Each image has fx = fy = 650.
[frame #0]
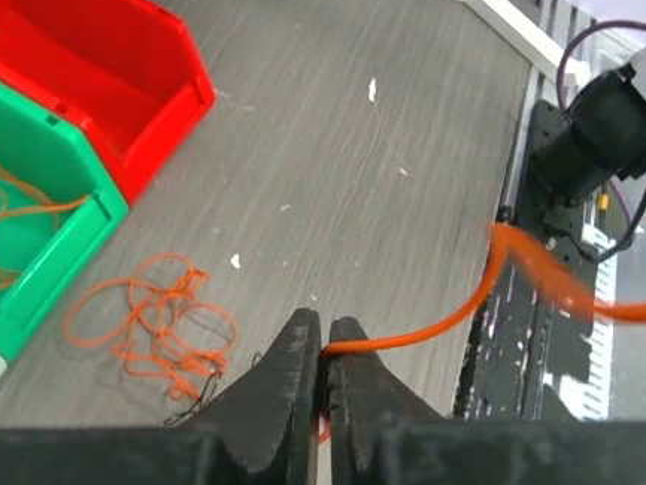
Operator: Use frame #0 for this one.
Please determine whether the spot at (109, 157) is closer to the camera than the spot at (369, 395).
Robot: No
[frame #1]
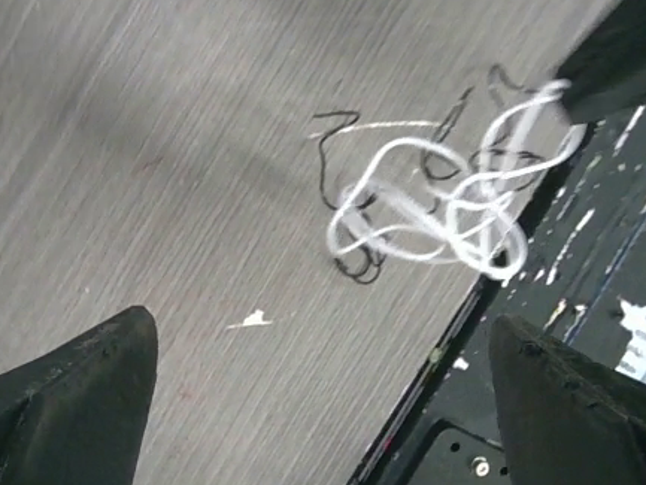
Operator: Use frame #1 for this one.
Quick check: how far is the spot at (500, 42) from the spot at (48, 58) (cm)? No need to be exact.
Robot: 22
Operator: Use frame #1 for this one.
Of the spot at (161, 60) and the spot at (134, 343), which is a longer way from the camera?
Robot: spot at (161, 60)
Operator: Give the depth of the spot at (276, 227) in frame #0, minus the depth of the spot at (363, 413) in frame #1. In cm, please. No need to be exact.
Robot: 13
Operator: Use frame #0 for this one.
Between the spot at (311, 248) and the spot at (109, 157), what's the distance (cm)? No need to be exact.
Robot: 17
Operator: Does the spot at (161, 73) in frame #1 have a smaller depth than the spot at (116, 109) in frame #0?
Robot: Yes
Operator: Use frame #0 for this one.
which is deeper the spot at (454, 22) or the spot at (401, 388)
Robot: spot at (454, 22)
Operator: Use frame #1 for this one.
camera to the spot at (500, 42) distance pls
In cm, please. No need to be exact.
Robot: 34
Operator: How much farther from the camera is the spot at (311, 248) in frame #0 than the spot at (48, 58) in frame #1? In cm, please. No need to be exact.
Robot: 21
